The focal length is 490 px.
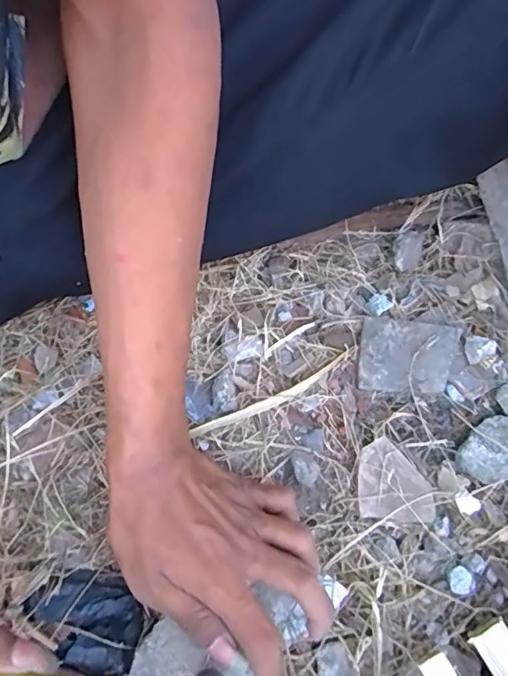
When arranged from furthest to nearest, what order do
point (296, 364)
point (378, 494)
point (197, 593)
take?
point (296, 364) > point (378, 494) > point (197, 593)

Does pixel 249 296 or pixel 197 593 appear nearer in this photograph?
pixel 197 593

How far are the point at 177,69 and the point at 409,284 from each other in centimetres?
25.8

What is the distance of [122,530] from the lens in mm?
278

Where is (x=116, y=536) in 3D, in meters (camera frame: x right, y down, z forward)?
(-0.078, 0.113, 0.278)

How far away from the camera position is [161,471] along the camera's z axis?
281mm

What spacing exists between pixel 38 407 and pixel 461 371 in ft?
1.02

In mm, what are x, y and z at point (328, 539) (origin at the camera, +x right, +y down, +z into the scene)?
(50, 135, 328)

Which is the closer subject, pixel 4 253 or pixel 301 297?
pixel 4 253

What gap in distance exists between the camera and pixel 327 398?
36.3 cm

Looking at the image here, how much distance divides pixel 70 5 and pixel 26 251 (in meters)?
0.13

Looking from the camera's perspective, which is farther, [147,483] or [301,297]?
[301,297]

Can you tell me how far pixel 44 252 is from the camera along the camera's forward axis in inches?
11.42

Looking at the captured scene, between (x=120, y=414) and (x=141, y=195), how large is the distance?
119 millimetres

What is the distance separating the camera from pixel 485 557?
0.32 meters

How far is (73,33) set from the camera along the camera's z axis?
21.4 cm

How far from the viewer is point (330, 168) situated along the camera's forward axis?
286 mm

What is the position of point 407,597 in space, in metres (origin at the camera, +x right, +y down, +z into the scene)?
(0.097, 0.164, 0.310)

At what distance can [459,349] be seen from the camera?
374mm

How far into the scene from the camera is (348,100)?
0.26 meters

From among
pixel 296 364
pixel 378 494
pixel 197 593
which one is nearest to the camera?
pixel 197 593

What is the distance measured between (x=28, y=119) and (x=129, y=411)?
16.3 centimetres

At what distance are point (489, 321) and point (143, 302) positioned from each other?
0.907 feet
